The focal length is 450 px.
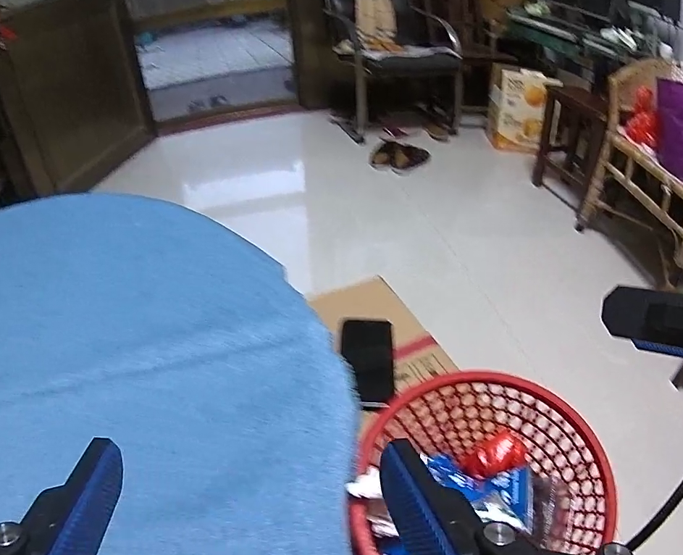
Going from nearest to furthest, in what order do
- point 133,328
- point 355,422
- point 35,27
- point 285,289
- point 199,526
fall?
point 199,526 → point 355,422 → point 133,328 → point 285,289 → point 35,27

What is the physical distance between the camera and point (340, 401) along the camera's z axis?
34.1 cm

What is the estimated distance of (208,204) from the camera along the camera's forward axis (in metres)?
1.79

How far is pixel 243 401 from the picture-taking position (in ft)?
1.08

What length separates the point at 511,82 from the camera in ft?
6.59

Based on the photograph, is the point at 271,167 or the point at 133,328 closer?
the point at 133,328

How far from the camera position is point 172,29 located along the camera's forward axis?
92.34 inches

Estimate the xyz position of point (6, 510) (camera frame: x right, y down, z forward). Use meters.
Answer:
(-0.248, 0.175, 0.231)

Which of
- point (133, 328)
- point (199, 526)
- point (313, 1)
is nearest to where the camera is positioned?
point (199, 526)

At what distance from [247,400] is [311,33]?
254.4 cm

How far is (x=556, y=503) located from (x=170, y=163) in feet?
7.36

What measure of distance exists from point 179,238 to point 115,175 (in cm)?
190.3

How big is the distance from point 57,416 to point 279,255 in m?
1.22

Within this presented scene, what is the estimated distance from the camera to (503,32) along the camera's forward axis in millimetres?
2297

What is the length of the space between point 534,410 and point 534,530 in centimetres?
12.0

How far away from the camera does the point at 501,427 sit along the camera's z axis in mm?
435

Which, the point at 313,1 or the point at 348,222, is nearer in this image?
the point at 348,222

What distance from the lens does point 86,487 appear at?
7.6 centimetres

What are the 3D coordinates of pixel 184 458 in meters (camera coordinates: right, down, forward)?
(-0.111, 0.130, 0.287)

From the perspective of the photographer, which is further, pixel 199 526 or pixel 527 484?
pixel 527 484

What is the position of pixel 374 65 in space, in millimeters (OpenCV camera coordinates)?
(193, -975, 1895)

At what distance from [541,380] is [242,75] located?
256.4cm

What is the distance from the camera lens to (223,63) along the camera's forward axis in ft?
8.62
